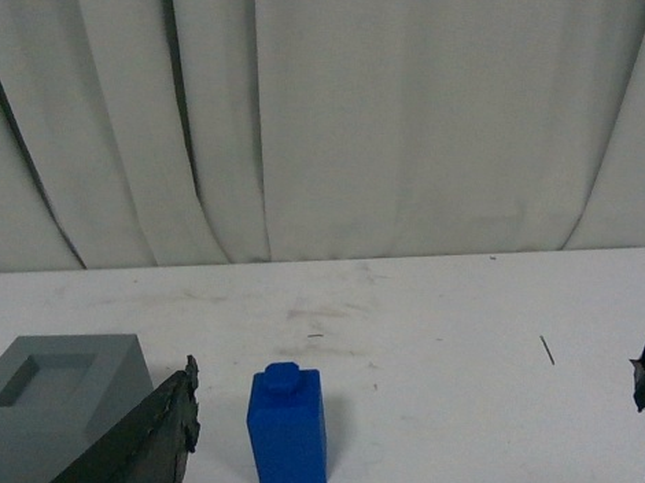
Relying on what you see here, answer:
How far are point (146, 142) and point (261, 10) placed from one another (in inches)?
6.40

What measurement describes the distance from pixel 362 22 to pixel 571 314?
0.337 m

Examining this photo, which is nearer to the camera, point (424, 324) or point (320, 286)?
point (424, 324)

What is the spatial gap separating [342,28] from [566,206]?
0.305 meters

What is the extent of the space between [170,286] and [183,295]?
2.6 centimetres

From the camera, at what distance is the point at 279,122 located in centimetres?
51.3

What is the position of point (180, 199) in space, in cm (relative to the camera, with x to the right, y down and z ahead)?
(-14.2, -4.2, 55.9)

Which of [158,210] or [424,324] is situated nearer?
[424,324]

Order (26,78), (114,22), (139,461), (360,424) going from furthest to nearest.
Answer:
(26,78), (114,22), (360,424), (139,461)

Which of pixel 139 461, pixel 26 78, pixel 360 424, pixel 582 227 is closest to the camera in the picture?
pixel 139 461

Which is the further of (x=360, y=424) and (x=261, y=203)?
(x=261, y=203)

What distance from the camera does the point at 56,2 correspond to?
1.519 ft

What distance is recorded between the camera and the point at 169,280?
0.613 m

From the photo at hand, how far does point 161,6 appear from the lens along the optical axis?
0.456 meters

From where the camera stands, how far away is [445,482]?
1.209 feet

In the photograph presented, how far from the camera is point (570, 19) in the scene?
1.529ft

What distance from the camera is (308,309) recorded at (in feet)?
1.814

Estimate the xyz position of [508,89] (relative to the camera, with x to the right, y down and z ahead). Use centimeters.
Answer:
(17.2, -14.0, 49.8)

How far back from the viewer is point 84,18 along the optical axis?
0.454 metres

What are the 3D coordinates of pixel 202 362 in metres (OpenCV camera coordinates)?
(-0.107, 0.109, 0.495)

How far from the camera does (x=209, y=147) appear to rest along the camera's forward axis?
0.527 meters

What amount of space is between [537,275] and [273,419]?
1.205 feet

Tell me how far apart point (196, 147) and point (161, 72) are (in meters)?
0.077
